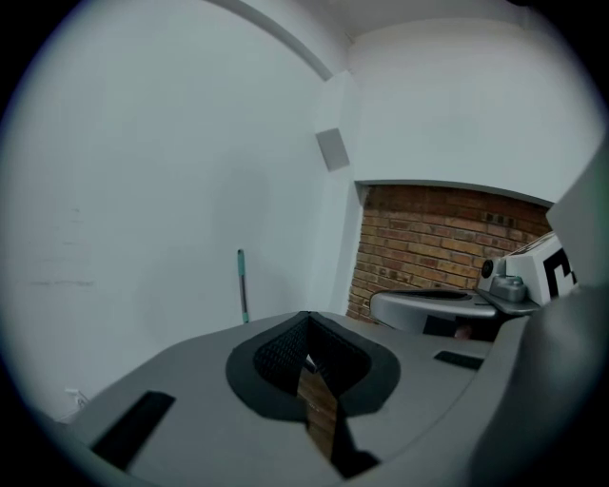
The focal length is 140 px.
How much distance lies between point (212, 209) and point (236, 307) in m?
0.392

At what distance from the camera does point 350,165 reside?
699mm

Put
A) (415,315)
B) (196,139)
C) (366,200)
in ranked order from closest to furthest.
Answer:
(415,315)
(196,139)
(366,200)

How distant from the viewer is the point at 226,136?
377mm

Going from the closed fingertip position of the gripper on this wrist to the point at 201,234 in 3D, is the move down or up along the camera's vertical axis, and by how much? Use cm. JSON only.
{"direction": "up", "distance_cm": 8.0}

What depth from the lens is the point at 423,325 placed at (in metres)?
0.083

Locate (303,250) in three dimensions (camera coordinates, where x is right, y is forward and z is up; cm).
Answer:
(-1.3, 75.9, -4.2)

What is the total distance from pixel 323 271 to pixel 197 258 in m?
0.634

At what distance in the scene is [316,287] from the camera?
2.813ft

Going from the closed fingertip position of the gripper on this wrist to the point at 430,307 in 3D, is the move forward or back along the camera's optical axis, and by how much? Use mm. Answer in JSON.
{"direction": "back", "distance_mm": 29}

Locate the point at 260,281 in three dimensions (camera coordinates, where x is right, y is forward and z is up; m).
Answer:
(-0.195, 0.595, -0.166)

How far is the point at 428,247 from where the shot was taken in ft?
2.008

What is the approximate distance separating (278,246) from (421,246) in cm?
73.1

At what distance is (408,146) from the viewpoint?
0.531 meters

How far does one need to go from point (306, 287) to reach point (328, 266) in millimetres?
189

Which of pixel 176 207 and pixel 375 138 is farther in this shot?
pixel 375 138

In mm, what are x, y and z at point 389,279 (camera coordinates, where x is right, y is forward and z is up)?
(486, 748, -210)

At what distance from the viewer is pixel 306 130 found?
1.999ft

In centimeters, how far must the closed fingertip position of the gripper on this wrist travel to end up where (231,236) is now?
45.8

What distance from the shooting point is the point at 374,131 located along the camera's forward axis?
630 millimetres

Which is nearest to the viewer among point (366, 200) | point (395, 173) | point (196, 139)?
point (196, 139)

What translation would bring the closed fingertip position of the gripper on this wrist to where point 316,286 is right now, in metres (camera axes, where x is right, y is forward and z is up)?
(0.059, 0.748, -0.217)

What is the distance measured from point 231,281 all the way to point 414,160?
0.954 m

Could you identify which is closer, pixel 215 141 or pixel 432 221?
pixel 215 141

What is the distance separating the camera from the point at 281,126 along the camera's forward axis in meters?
0.509

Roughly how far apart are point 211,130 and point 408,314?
0.607 meters

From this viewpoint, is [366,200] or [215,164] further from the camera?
[366,200]
